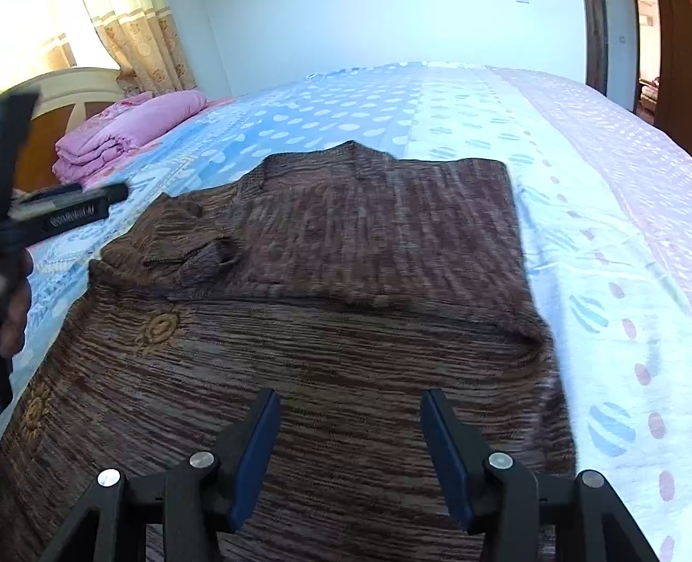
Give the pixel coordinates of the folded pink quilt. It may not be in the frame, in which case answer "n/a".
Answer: x=130, y=129
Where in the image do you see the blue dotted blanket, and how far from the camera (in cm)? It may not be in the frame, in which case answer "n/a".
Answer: x=345, y=102, 60.1 cm
